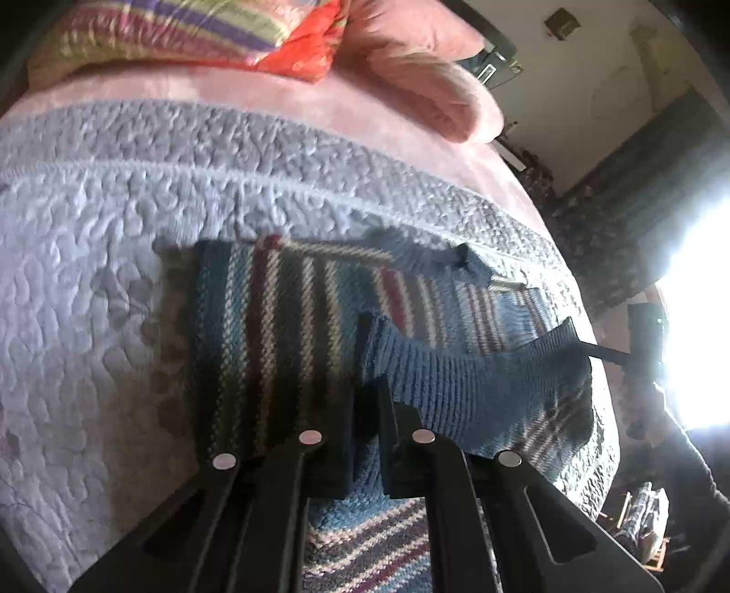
[INFO] nearer of the point at (x=320, y=205) and the striped knit sweater located at (x=283, y=328): the striped knit sweater located at (x=283, y=328)
[INFO] the point at (x=256, y=393) ↔ the striped knit sweater located at (x=283, y=328) distance: 4.8 centimetres
[INFO] range to the point at (x=352, y=195): 31.5 centimetres
[INFO] the point at (x=452, y=535) camera distance: 4.2 centimetres
